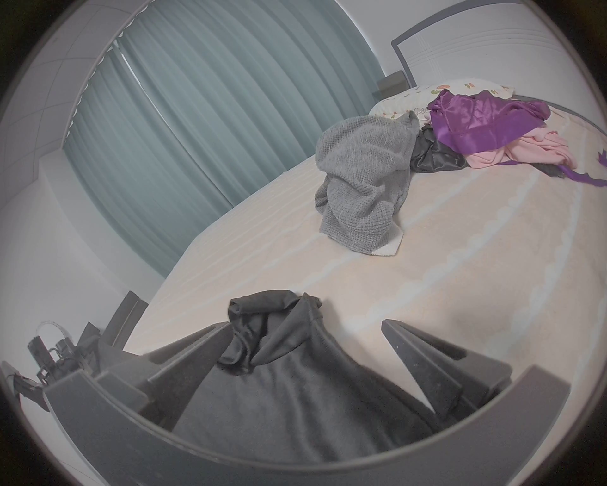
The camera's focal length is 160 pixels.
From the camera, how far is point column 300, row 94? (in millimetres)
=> 954 mm.
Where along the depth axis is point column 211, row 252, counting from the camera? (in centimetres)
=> 54.0 cm.
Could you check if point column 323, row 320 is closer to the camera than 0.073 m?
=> No.
